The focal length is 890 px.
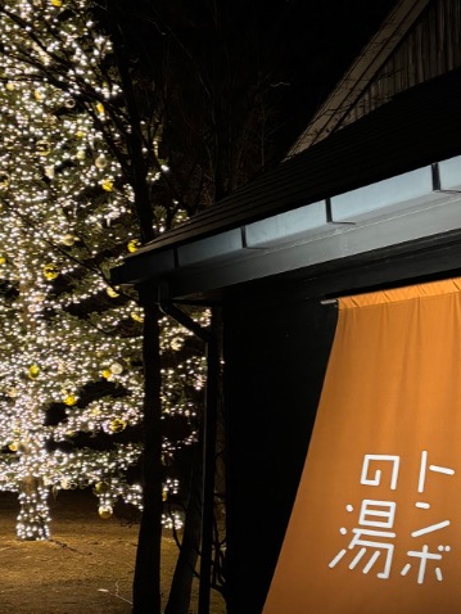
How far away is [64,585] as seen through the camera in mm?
11603

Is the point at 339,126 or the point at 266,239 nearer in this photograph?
the point at 266,239

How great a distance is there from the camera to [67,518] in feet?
59.5

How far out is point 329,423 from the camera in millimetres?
4622

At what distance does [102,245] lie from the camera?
12.7 m

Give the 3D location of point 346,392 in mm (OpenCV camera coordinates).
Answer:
(589, 441, 4609)

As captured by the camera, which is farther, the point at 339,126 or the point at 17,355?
the point at 17,355

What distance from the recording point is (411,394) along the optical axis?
4291 millimetres

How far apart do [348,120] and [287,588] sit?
6757mm

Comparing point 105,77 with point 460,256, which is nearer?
point 460,256

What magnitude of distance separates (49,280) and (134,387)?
2.23m

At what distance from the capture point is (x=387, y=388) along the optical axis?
4.42 meters

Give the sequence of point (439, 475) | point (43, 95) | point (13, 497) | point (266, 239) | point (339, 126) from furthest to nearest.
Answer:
point (13, 497), point (43, 95), point (339, 126), point (266, 239), point (439, 475)

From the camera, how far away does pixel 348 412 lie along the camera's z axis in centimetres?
455

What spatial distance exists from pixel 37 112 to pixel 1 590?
21.9 ft

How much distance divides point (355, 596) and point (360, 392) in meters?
1.00

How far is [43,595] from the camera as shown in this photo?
10.9 meters

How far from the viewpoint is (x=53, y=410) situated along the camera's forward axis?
72.6 feet

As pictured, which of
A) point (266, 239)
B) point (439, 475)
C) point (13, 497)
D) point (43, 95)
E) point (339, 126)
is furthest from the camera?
point (13, 497)

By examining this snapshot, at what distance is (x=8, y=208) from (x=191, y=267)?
8230 millimetres

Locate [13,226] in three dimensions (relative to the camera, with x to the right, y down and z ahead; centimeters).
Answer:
(-325, -120, 1325)

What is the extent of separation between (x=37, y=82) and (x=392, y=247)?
8504mm

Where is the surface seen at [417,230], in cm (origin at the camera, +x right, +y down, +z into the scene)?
(96, -39, 468)
